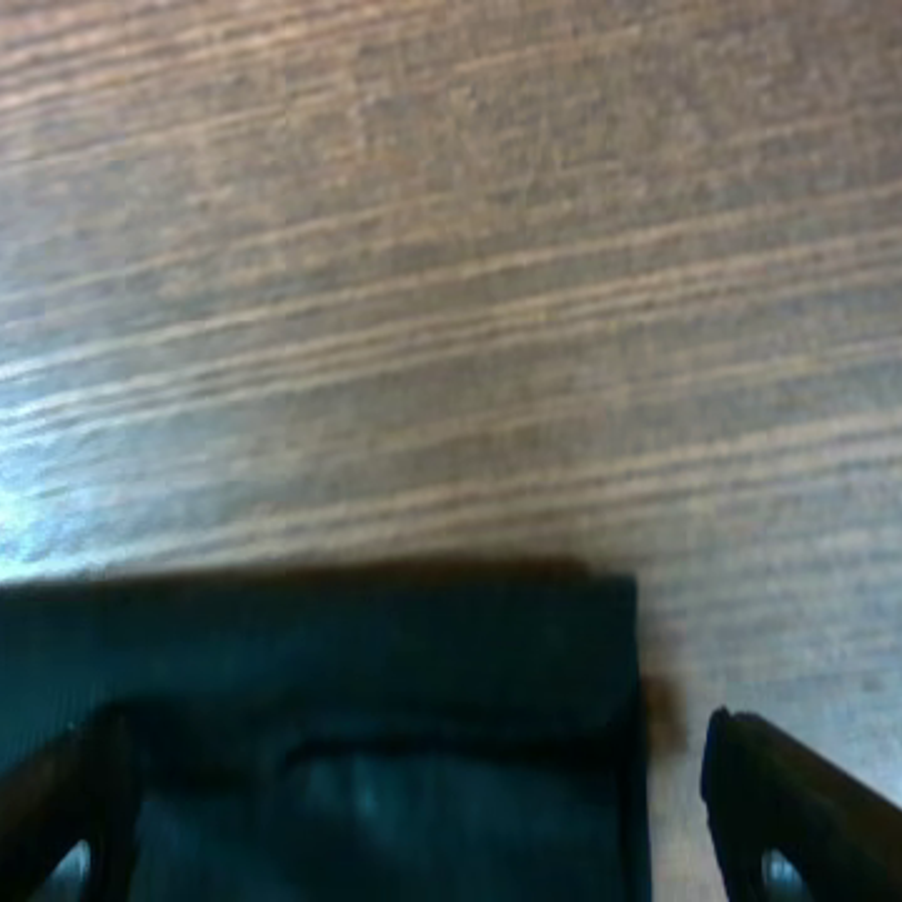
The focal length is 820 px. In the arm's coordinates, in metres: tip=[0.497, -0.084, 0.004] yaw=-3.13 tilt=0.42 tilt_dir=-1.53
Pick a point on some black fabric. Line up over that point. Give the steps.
Black fabric: pixel (409, 765)
Where the gripper would land: (438, 714)
Error right in the image ≈ -0.004 m
Error up in the image ≈ -0.007 m
Image right, in the arm's axes = (cos(yaw), sin(yaw)) = (cos(-3.13), sin(-3.13)) = (-1.000, -0.012)
Image up, in the arm's axes = (-sin(yaw), cos(yaw)) = (0.012, -1.000)
Move = error right * image right + error up * image up = -0.004 * (-1.000, -0.012) + (-0.007) * (0.012, -1.000) = (0.004, 0.007) m
Goal = tip + move = (0.497, -0.084) + (0.004, 0.007) = (0.501, -0.077) m
Length of the move = sqrt(0.004^2 + 0.007^2) = 0.008 m
Already lined up (within 0.02 m)? 0.008 < 0.02, so yes
